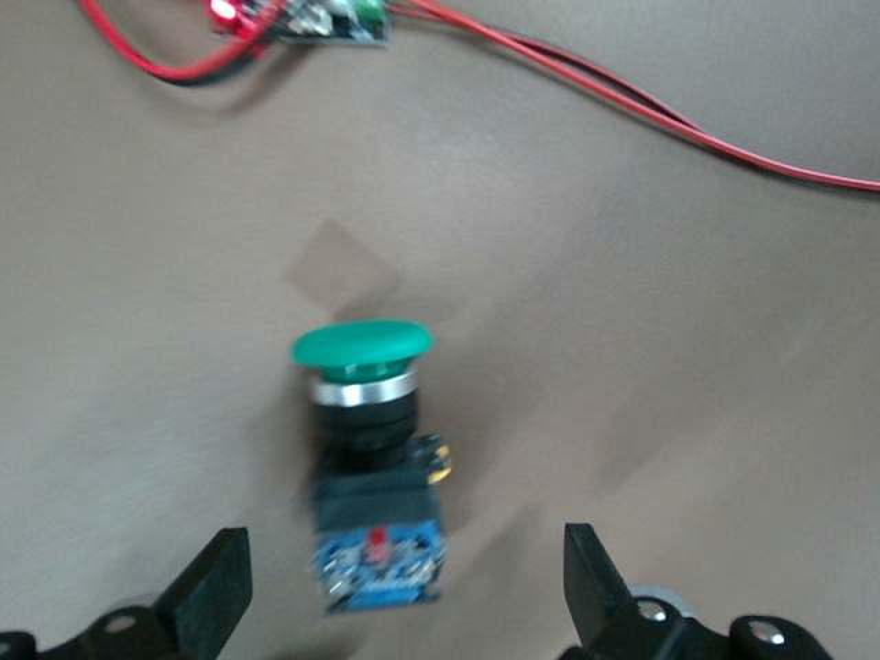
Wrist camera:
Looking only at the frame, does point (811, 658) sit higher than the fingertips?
no

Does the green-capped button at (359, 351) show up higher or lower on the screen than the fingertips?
higher

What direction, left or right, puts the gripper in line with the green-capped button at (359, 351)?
left

